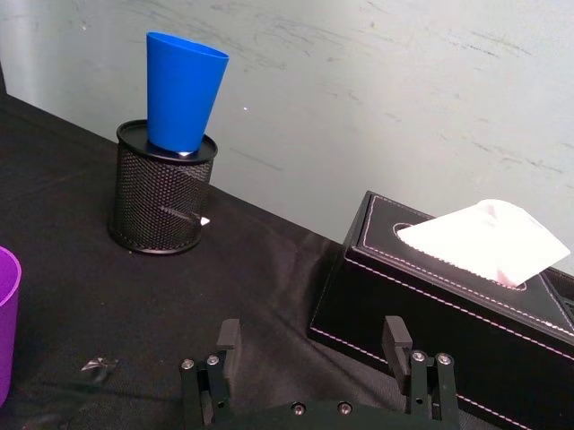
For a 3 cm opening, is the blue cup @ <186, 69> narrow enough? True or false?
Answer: False.
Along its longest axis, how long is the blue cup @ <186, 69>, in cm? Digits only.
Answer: 9.4
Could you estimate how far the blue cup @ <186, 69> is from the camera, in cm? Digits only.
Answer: 25.4
